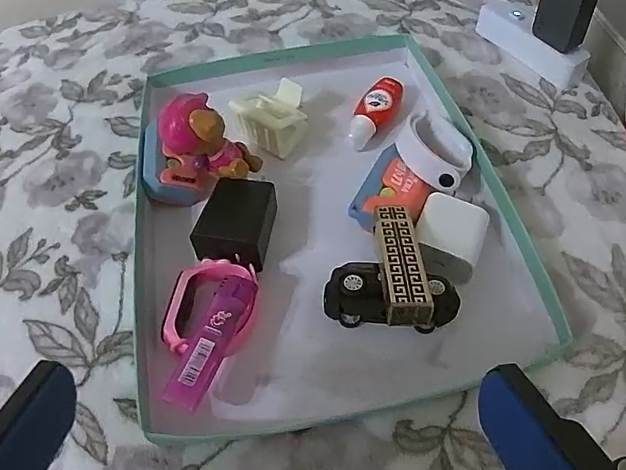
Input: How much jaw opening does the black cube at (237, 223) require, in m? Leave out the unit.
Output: 0.045
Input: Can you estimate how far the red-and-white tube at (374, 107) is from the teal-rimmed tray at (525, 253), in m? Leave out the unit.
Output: 0.152
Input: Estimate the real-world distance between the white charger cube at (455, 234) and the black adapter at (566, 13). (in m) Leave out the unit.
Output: 0.249
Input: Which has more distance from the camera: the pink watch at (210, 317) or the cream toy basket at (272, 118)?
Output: cream toy basket
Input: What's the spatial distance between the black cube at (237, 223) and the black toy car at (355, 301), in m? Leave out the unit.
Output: 0.083
